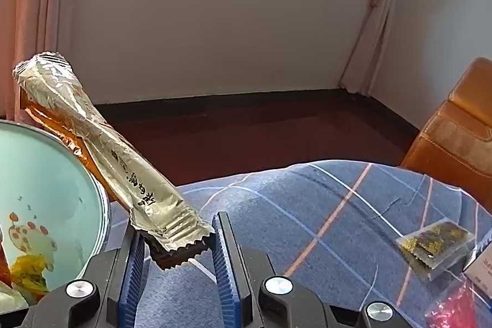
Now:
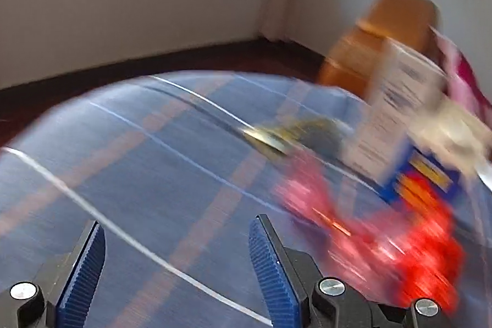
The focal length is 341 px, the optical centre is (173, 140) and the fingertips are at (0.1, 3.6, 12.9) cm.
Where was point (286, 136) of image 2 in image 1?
[432, 249]
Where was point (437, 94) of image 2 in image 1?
out of view
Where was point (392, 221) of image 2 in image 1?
out of view
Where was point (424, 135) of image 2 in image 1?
out of view
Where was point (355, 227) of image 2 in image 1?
out of view
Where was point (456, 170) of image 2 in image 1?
out of view
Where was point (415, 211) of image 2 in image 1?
out of view
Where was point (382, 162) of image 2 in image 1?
out of view
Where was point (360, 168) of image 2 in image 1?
[479, 282]
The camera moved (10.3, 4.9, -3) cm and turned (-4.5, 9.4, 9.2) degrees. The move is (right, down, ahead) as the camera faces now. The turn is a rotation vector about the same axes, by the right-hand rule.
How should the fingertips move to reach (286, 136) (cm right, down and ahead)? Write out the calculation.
In image 1: (432, 249)
Lens distortion: too large to triangulate
Depth by eye ≈ 30.8 cm
Right of the camera ≈ 10.6 cm
Down from the camera ≈ -0.3 cm
Offset = (right, down, depth) - fingertips = (10.6, -0.3, 30.8) - (0.1, 3.6, 12.9) = (10.5, -3.9, 17.9) cm
Would the fingertips close on that exact spot? no
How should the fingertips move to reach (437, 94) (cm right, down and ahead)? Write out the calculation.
In image 1: out of view, so can't triangulate
Depth by eye ≈ 23.4 cm
Right of the camera ≈ 23.5 cm
Down from the camera ≈ -4.1 cm
Offset = (right, down, depth) - fingertips = (23.5, -4.1, 23.4) - (0.1, 3.6, 12.9) = (23.4, -7.7, 10.5) cm
Would the fingertips close on that exact spot? no
